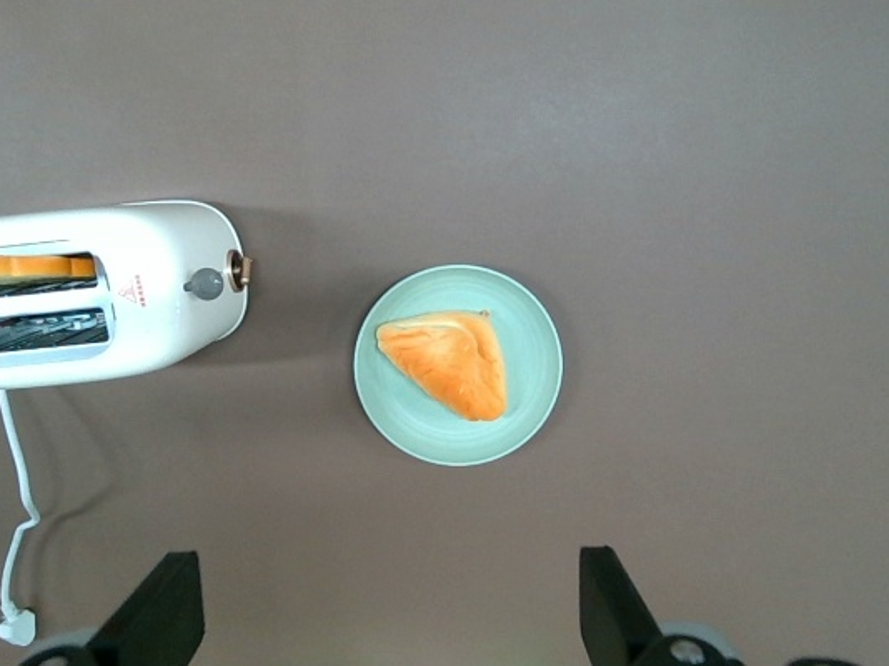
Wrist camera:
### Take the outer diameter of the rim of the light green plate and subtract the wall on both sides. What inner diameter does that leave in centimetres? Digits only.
19

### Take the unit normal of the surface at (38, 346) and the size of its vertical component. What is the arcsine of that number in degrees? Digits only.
58

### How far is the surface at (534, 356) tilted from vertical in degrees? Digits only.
80

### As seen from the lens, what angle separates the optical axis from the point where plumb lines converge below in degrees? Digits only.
12

